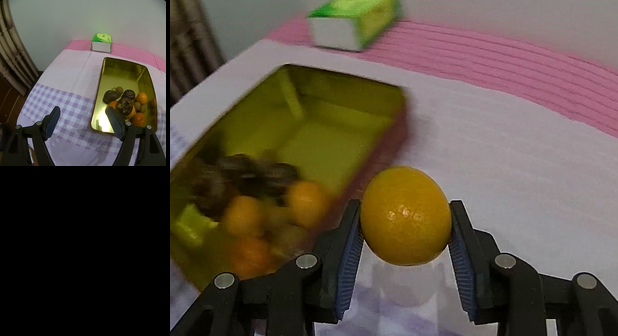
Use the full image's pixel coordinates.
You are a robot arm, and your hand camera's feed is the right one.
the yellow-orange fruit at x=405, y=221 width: 3.4 centimeters
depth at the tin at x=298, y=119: 30.9 centimeters
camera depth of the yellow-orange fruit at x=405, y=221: 9.5 centimeters
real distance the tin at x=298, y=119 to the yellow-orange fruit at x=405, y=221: 25.2 centimeters
